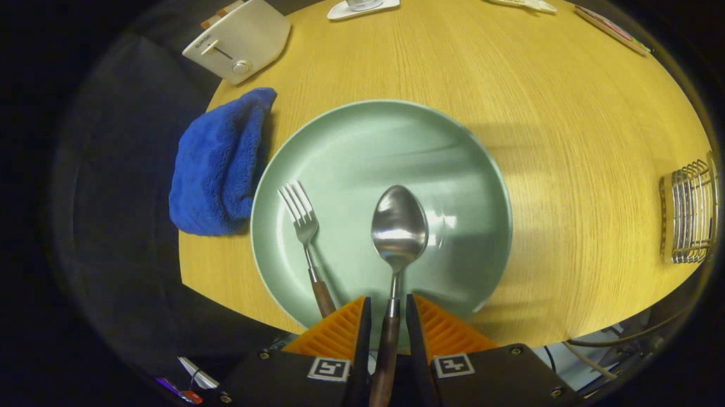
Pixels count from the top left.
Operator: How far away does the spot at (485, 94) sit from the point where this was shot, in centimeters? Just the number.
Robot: 16.4
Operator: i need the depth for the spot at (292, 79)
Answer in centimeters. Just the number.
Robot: 26.8
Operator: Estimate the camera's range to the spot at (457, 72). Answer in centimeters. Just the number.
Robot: 17.9
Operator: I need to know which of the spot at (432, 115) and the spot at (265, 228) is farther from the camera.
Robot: spot at (265, 228)
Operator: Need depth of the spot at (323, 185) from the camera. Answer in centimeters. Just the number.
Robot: 19.2
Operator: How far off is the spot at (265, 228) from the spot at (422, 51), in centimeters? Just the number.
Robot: 27.0
